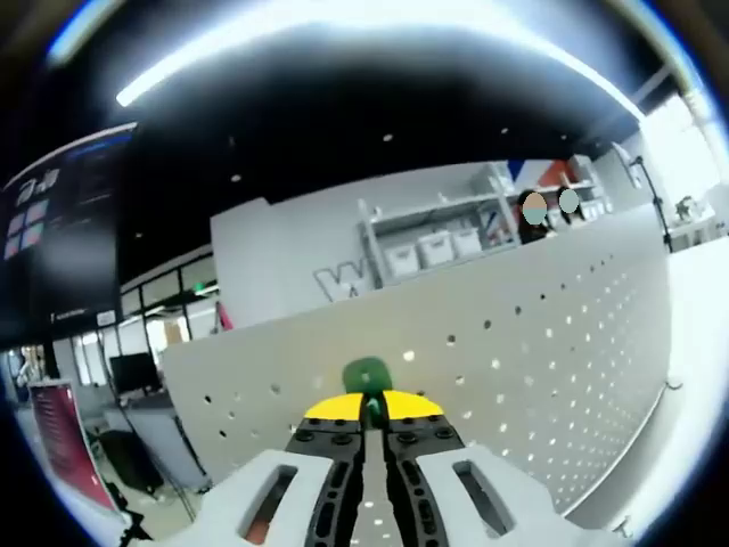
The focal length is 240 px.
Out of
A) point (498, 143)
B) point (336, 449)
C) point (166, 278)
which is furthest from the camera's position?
point (166, 278)

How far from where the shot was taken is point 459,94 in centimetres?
174.5

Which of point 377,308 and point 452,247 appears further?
point 452,247

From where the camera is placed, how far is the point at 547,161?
3.038m

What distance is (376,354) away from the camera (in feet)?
0.407

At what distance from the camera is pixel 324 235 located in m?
2.641

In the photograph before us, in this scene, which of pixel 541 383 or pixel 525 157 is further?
pixel 525 157

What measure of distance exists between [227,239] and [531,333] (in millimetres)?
2989

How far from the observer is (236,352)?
0.119 metres

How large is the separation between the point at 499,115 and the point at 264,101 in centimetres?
250.8

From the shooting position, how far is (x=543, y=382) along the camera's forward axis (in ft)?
0.421

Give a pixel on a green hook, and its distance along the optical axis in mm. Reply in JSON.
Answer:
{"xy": [366, 375], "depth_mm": 118}

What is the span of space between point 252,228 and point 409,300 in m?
2.835

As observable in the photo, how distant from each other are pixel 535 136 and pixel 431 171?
1812 millimetres

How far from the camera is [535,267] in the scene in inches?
5.39

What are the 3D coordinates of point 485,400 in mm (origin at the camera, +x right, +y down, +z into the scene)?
(73, 76, 125)

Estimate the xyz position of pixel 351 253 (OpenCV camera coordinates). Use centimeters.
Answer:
(-18.5, -27.4, 262.3)

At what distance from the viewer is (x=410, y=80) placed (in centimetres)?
154.7
